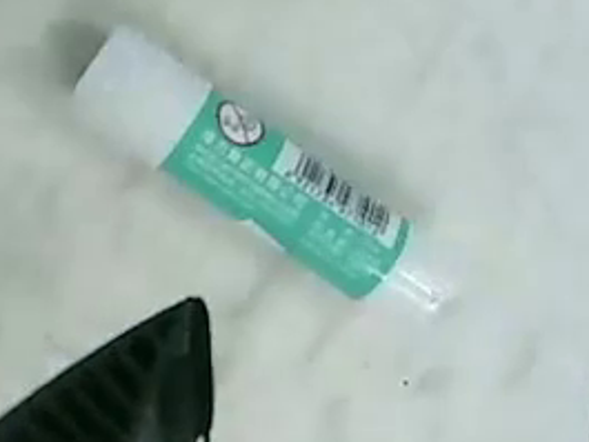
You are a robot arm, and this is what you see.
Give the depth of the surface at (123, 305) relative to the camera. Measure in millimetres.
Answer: 214 millimetres
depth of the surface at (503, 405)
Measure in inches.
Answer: 9.2 inches
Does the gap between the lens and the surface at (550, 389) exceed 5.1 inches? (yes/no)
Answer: yes
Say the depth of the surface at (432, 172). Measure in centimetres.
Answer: 22.4 centimetres
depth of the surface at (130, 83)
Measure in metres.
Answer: 0.200 metres
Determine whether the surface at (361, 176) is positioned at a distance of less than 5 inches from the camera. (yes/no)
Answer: no
